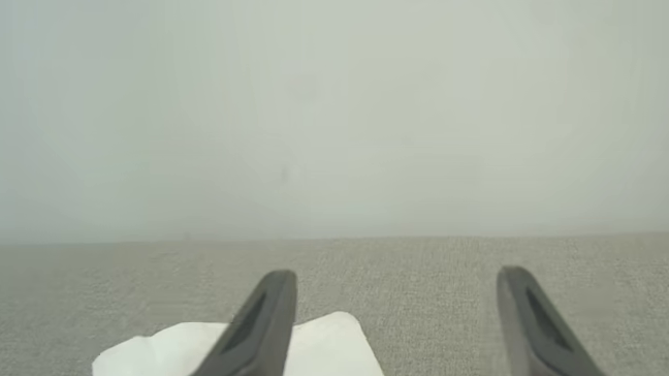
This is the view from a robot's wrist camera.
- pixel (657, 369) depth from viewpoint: 8.1 in
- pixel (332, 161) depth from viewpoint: 19.7 in
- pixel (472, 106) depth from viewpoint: 17.7 in
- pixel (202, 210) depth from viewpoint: 21.6 in
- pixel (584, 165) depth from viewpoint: 17.5 in
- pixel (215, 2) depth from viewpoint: 18.6 in
